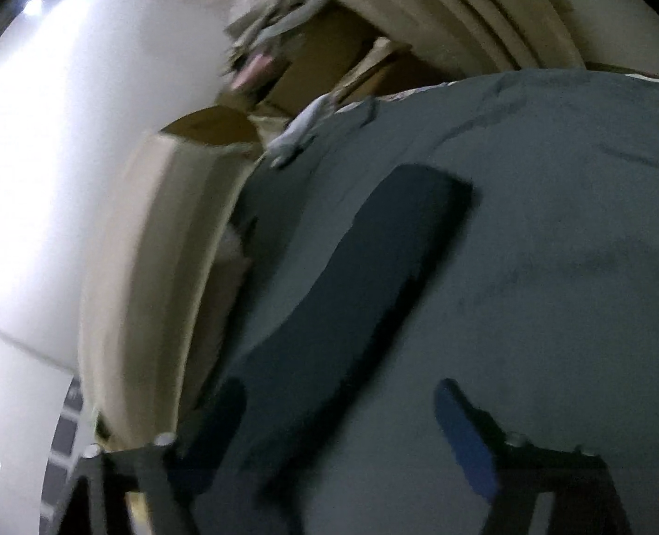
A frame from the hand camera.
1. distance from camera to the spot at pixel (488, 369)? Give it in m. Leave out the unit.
0.130
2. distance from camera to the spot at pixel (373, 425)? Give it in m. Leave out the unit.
0.177
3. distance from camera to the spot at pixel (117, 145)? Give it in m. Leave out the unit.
1.192
